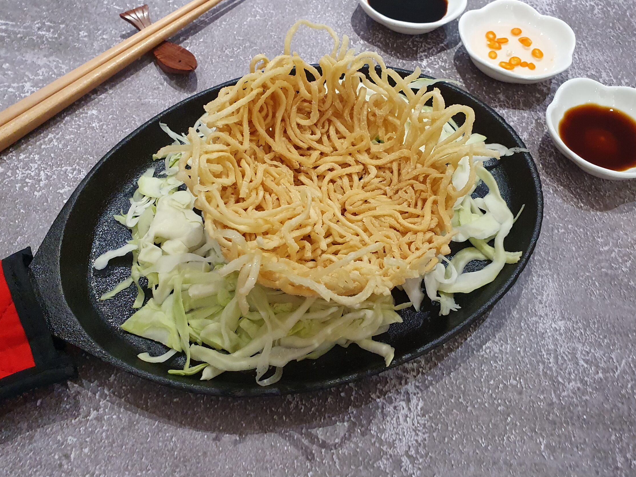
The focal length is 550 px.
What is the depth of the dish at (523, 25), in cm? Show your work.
Edges: (461, 41), (575, 41)
Actual span ≈ 7.4 cm
Span in pixels = 575 − 461 = 114 px
Distance from the camera = focal length × actual span ÷ span in pixels = 550 × 7.4 ÷ 114 = 35.7 cm
